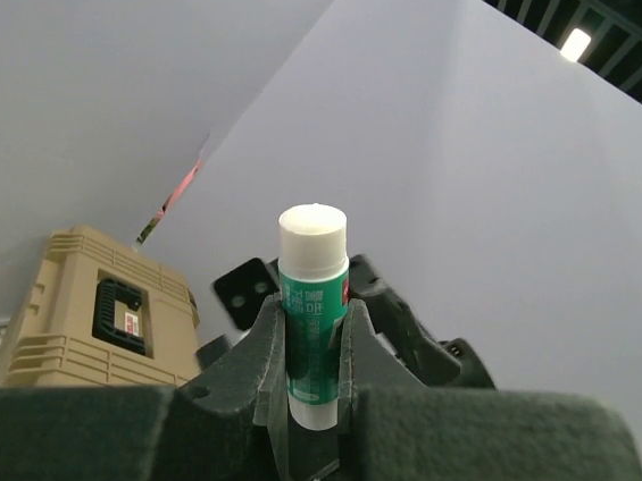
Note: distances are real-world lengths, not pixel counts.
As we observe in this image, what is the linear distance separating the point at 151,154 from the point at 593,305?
2.583ft

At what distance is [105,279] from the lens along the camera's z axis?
2.088 ft

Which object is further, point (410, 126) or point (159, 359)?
point (410, 126)

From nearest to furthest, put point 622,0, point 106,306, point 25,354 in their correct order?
point 25,354 → point 106,306 → point 622,0

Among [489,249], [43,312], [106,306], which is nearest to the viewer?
[43,312]

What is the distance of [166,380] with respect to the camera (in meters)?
0.537

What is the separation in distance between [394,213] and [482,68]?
0.953 feet

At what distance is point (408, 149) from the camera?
0.790 meters

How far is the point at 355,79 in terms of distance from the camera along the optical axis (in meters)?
0.827

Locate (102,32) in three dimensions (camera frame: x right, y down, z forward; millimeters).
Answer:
(-279, -267, 585)

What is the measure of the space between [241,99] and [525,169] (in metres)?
0.543

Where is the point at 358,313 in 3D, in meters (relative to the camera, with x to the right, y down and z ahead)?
(0.011, 0.021, 0.126)

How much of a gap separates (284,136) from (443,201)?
0.326 meters

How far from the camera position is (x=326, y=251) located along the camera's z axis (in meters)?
0.116

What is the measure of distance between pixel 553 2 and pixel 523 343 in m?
2.457

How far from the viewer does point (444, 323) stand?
2.477ft

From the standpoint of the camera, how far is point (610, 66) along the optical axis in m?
2.475

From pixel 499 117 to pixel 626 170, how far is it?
216 millimetres

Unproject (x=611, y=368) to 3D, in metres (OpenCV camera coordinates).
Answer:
(0.463, 0.203, 0.677)

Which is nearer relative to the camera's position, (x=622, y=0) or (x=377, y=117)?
(x=377, y=117)

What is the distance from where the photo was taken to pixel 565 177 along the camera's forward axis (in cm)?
70.9

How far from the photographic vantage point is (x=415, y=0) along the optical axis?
2.628 ft
